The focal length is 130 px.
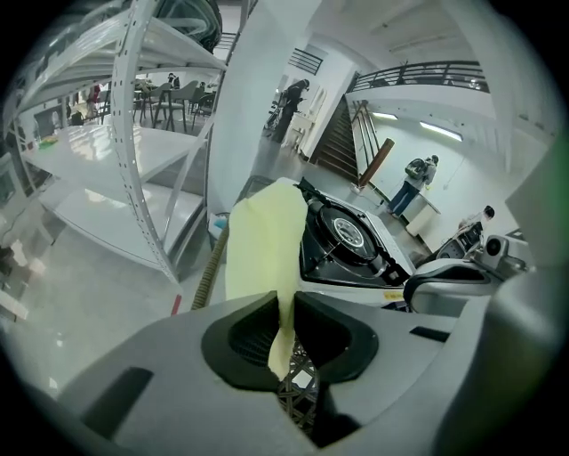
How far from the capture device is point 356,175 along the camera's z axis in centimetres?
290.1

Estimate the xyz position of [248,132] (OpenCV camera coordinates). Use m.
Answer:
(-0.168, -0.448, 0.556)

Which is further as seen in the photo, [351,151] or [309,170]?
[351,151]

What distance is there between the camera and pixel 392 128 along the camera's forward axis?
8.527 ft

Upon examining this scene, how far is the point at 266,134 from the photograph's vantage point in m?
2.918

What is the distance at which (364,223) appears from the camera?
0.883 ft

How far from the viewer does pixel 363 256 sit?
18.3cm

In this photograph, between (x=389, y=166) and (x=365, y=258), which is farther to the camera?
(x=389, y=166)

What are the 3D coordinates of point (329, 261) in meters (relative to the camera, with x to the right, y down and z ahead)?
(0.057, 0.045, 0.162)

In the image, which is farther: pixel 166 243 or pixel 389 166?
pixel 389 166

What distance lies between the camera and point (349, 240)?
21.8 centimetres

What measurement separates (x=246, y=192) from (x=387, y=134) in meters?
4.536

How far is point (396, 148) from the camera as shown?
8.503ft

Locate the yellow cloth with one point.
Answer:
[264,254]

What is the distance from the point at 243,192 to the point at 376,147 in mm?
3604

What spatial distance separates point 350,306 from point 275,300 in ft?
0.173

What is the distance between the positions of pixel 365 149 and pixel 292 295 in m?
3.879

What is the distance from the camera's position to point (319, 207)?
249mm
